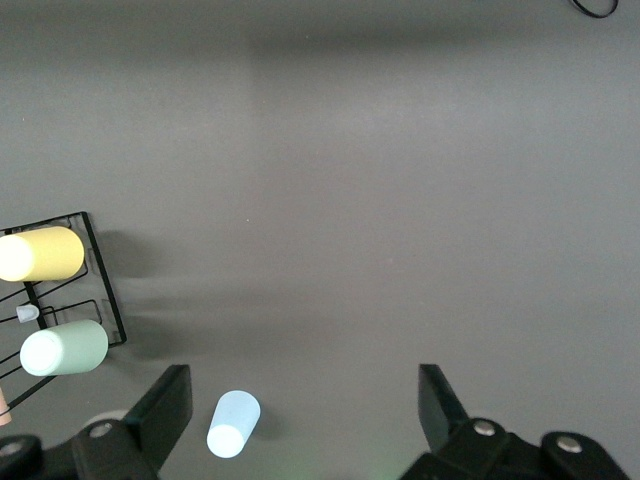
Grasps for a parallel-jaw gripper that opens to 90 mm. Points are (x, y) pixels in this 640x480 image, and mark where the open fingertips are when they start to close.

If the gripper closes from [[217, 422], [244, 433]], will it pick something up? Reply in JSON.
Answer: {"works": false, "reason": "too_narrow"}

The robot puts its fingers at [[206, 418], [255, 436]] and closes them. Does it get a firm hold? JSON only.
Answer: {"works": true}

